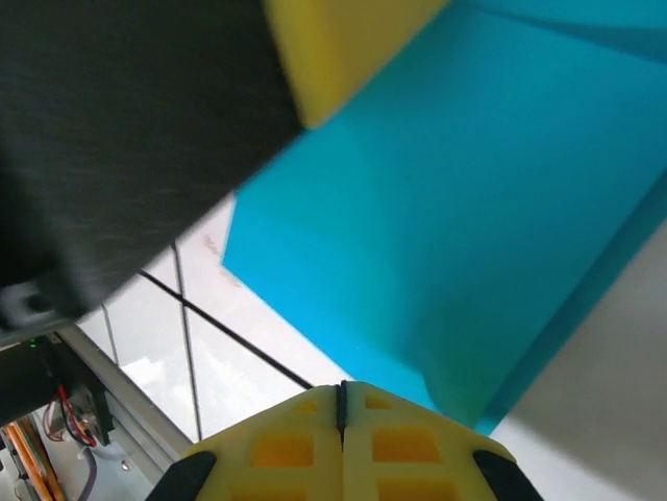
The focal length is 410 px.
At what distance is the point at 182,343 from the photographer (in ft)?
0.648

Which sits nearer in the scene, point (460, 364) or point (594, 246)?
point (594, 246)

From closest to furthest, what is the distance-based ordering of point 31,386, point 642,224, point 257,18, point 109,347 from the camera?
1. point 257,18
2. point 642,224
3. point 109,347
4. point 31,386

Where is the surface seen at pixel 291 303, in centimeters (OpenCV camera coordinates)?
(-1.3, 1.5, 13.0)

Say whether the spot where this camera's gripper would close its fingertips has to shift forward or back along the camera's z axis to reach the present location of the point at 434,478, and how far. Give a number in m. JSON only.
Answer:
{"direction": "back", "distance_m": 0.036}

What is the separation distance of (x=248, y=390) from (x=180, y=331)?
0.162 ft

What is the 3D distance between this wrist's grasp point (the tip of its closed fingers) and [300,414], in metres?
0.020

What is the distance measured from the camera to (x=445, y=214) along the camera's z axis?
3.41 inches

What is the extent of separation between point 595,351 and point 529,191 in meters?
0.032

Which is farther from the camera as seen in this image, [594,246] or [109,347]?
[109,347]

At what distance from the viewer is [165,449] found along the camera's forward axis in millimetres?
268

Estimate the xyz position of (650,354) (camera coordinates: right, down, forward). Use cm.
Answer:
(5.5, 1.7, 7.1)

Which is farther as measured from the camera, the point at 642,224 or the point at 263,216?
the point at 263,216

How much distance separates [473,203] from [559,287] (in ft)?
0.073

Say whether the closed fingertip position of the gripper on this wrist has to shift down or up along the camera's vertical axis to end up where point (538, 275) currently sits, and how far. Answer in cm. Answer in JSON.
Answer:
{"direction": "up", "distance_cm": 3.1}

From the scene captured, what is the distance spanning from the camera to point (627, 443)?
7.8 centimetres

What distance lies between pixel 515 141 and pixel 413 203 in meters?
0.025

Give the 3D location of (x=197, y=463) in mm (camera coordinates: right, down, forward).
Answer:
(-20, 31, 60)

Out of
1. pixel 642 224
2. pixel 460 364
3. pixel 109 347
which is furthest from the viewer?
pixel 109 347

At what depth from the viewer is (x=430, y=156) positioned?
8.4 cm

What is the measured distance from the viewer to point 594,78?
63mm

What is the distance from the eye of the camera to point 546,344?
8.2cm

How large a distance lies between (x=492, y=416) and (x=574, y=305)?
3.5cm

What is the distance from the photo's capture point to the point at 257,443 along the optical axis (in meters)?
0.069

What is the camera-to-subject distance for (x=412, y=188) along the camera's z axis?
0.294 ft

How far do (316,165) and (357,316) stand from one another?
0.138ft

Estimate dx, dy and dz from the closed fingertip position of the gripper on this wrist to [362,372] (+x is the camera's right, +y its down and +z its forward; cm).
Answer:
(0.6, -0.1, 2.6)
